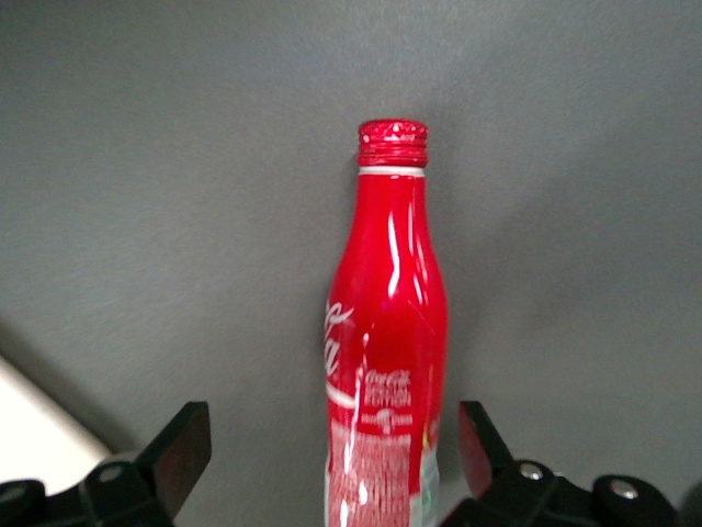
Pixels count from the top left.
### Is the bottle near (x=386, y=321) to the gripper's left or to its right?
right

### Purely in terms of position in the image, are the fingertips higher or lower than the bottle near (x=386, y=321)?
lower

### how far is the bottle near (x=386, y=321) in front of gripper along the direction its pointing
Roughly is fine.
approximately 1 cm

